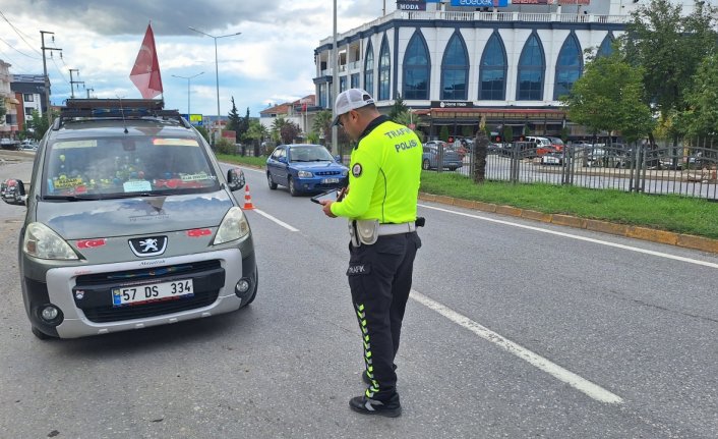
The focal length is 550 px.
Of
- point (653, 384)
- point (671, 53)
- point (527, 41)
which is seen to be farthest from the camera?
point (527, 41)

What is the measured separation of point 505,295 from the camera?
5.33 meters

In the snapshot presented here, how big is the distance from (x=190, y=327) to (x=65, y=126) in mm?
2545

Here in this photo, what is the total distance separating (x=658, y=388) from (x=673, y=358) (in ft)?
1.84

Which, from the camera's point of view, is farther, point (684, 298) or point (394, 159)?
point (684, 298)

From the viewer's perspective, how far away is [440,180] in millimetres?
16625

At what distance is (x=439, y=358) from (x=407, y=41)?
59534mm

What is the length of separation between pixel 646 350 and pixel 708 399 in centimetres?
72

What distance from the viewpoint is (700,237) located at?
755 cm

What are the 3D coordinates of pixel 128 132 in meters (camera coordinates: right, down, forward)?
(-2.19, -0.82, 5.20)

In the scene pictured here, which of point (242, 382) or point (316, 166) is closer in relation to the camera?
point (242, 382)

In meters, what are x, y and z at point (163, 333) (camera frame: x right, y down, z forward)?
(-1.58, 0.92, 4.42)

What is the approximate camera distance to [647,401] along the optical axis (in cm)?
324

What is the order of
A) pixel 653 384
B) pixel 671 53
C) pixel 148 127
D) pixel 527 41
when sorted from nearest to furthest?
1. pixel 653 384
2. pixel 148 127
3. pixel 671 53
4. pixel 527 41

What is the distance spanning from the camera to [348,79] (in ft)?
236

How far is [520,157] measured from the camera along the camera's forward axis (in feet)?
50.2

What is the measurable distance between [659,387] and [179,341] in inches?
133

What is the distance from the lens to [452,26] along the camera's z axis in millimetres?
60344

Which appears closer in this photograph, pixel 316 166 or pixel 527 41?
pixel 316 166

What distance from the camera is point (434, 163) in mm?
20609

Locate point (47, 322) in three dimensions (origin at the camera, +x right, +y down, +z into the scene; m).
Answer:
(-2.16, 0.71, 3.79)

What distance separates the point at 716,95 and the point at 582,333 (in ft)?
79.4

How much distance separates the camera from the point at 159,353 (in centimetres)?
402
